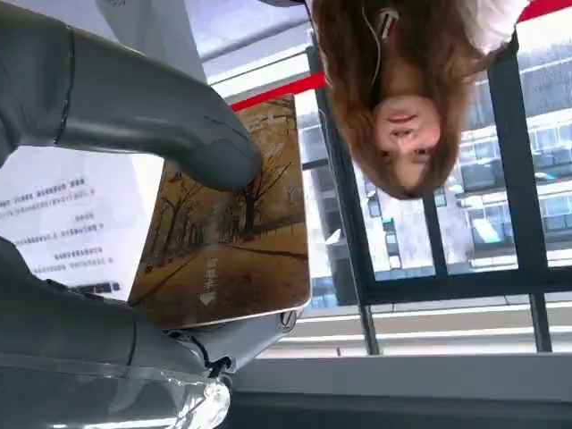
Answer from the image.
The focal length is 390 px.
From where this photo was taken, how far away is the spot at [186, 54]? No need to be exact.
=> 1.1 meters
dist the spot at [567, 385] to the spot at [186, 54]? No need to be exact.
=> 3.5 meters
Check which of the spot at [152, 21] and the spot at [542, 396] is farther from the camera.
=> The spot at [542, 396]
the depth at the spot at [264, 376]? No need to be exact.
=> 3.6 meters
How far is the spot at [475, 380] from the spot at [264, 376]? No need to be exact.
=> 1.8 meters
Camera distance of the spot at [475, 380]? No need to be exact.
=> 3.2 meters
